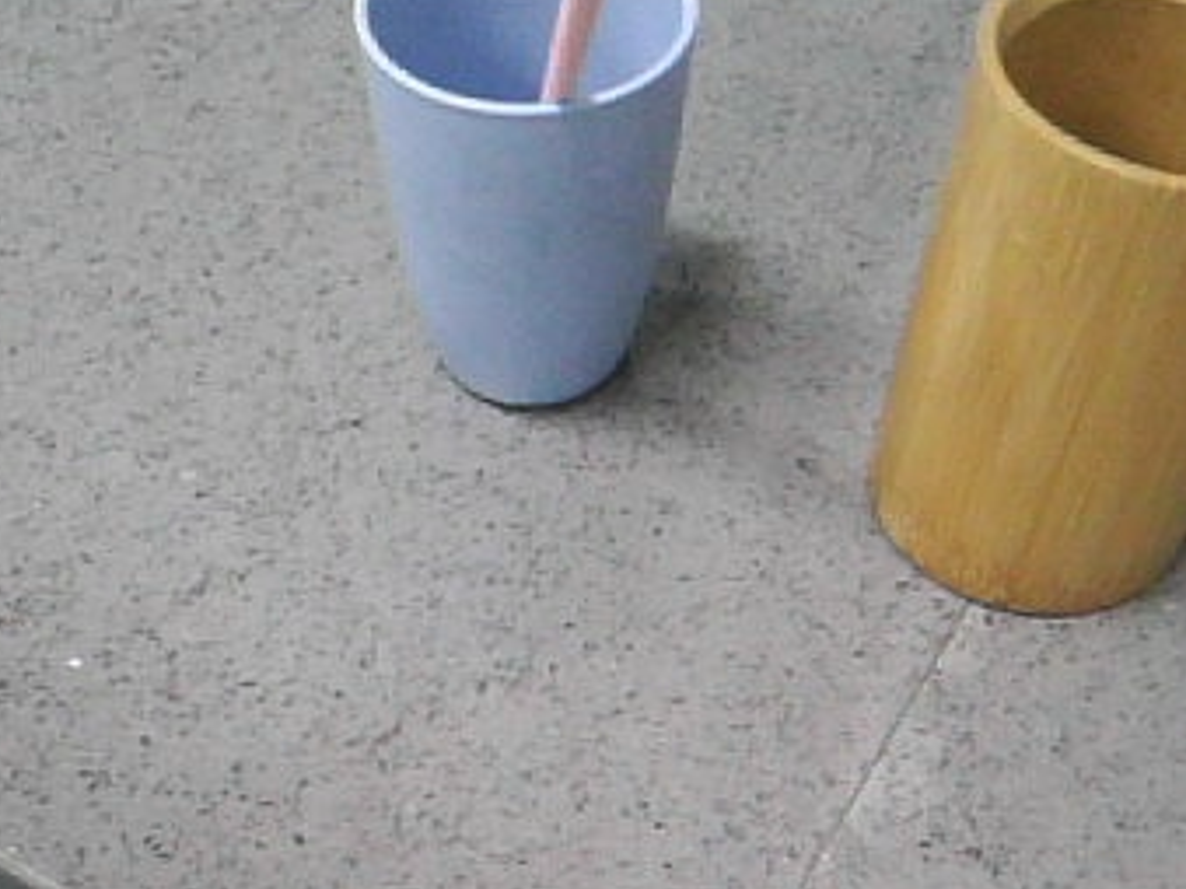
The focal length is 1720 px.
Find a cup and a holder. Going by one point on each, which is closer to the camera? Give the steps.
Cup: at (519, 159), depth ≈ 38.1 cm
Holder: at (1121, 278), depth ≈ 33.7 cm
Depths: 33.7 < 38.1
Answer: holder
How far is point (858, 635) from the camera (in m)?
0.420
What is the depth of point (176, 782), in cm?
39.5
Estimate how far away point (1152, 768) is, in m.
0.398
